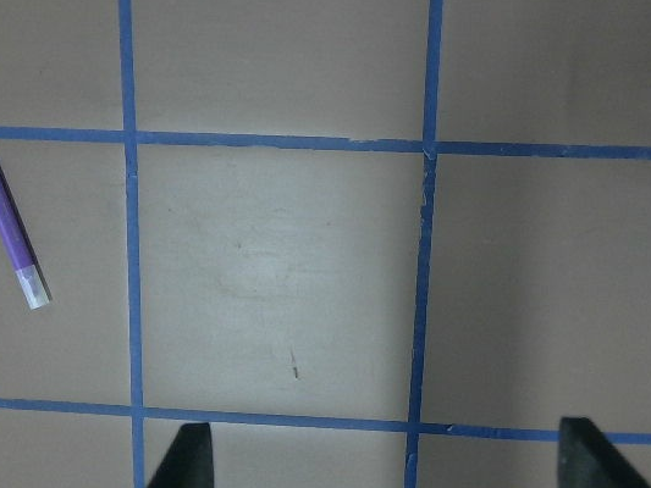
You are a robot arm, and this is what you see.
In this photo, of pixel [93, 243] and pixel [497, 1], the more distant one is pixel [93, 243].
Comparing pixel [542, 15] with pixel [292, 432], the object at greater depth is pixel [292, 432].
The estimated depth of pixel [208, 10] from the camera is 43.4 cm.
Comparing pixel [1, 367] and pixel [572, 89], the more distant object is pixel [1, 367].
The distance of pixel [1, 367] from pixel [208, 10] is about 36.0 cm.
